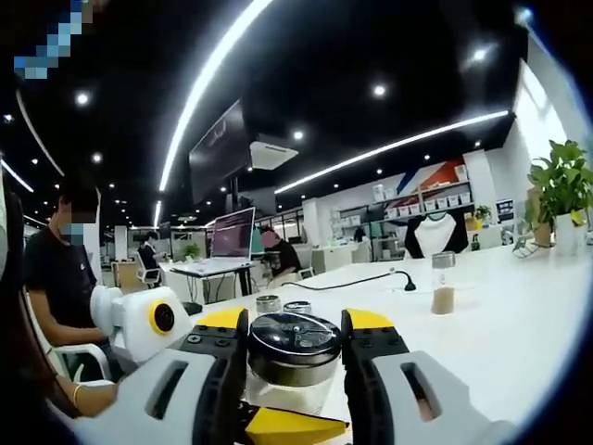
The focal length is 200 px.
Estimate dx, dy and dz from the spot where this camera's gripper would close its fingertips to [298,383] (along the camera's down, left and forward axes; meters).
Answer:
(0.029, 0.009, -0.050)

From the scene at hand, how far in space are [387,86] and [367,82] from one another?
0.367m

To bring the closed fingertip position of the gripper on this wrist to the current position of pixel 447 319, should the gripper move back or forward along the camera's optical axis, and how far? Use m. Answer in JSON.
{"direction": "forward", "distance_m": 0.126}

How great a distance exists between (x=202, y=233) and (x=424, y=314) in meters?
6.064

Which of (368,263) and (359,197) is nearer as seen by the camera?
(368,263)

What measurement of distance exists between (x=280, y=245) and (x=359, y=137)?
9.135 feet

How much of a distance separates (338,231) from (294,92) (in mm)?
4306

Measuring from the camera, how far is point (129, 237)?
4310 millimetres

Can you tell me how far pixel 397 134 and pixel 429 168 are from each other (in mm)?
1728

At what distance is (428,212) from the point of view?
13.447ft

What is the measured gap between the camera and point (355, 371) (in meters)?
0.058

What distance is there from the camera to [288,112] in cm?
270.8

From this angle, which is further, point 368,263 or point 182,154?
point 182,154

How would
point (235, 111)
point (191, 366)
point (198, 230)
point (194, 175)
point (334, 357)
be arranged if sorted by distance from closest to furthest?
1. point (191, 366)
2. point (334, 357)
3. point (235, 111)
4. point (194, 175)
5. point (198, 230)

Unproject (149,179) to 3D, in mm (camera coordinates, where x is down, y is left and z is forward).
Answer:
(-1052, 3521, 3717)

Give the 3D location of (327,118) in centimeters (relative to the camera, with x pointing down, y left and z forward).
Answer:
(-175.8, -55.5, 292.8)

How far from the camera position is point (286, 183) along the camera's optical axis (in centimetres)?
536.8

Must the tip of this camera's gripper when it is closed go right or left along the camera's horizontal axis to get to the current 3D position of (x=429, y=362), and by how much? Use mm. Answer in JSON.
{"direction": "right", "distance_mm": 40}

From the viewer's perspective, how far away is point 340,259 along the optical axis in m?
3.655

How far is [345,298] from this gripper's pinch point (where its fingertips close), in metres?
0.490

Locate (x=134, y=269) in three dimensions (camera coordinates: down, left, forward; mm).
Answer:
(1145, 3918, 3509)

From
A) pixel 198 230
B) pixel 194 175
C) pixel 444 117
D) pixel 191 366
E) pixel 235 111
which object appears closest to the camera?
pixel 191 366

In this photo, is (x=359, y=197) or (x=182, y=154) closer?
(x=182, y=154)

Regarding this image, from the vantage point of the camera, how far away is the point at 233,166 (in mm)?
797

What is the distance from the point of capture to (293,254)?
2468 mm

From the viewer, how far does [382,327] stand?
0.080m

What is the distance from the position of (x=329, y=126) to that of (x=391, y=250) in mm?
3400
